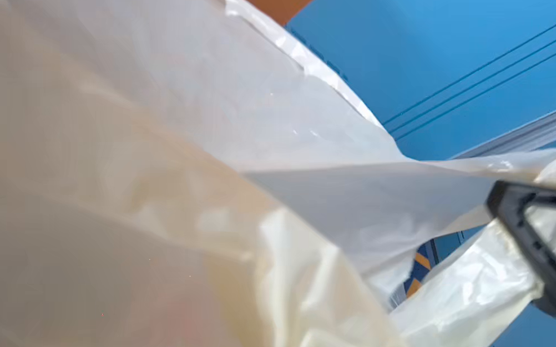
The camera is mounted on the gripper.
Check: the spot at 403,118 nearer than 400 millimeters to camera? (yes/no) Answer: No
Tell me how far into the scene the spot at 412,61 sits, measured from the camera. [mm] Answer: 637
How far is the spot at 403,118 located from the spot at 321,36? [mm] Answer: 279
